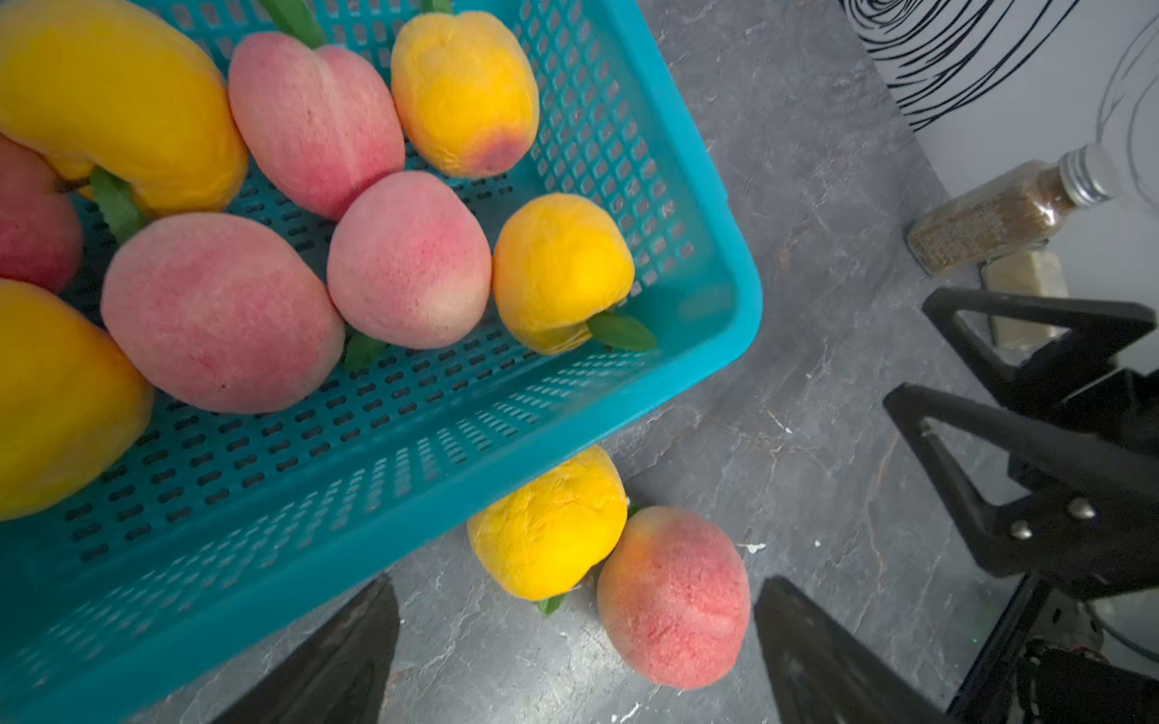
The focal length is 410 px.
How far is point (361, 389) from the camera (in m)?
0.22
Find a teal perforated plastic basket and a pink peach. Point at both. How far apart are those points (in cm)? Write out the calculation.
Teal perforated plastic basket: pixel (247, 514), depth ≈ 19.4 cm
Pink peach: pixel (311, 104), depth ≈ 17.0 cm
Difference across the image ≈ 17.6 cm
Depth difference = 19.4 - 17.0 = 2.4 cm
Straight-line distance = √(difference across the image² + depth difference²) = √(17.6² + 2.4²) = 17.8 cm
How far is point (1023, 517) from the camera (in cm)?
16.2
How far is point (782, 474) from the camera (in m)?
0.30
